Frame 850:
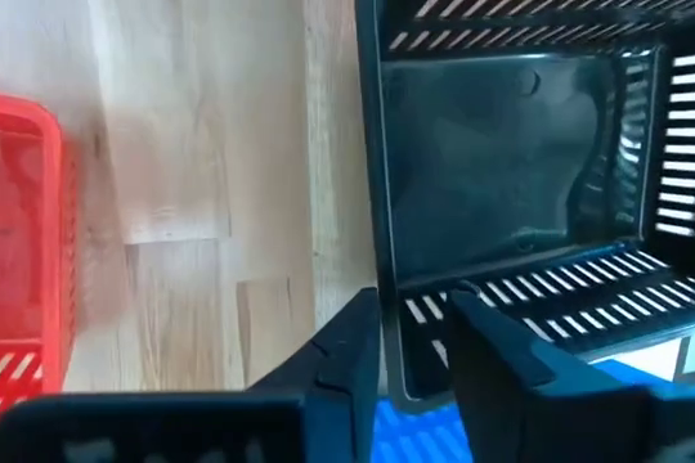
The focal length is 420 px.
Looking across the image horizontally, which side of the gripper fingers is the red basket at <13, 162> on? left
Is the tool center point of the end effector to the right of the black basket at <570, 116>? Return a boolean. false
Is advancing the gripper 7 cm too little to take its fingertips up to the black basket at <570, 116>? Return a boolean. true
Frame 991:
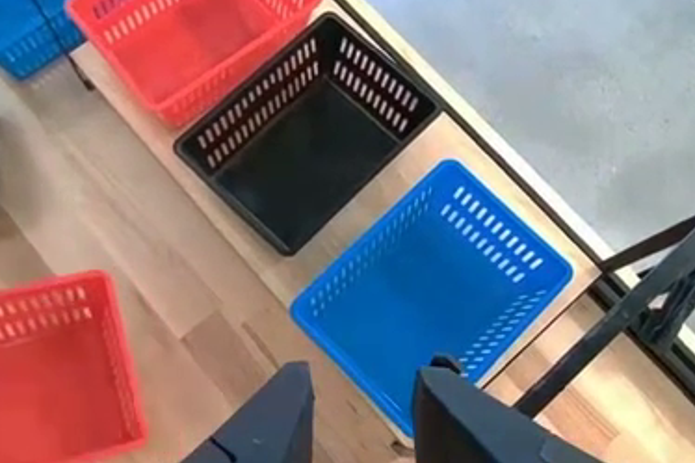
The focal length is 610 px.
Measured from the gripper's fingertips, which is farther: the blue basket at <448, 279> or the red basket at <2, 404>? the red basket
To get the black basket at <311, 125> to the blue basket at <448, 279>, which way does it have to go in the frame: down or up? down
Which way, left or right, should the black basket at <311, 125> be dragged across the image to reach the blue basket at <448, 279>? right
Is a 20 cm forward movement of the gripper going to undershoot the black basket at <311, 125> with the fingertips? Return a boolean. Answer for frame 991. true
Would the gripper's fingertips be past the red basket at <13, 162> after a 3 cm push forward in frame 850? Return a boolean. false
